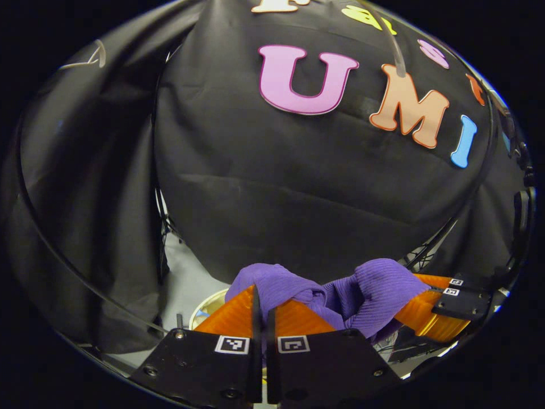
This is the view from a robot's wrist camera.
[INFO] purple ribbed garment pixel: (373, 293)
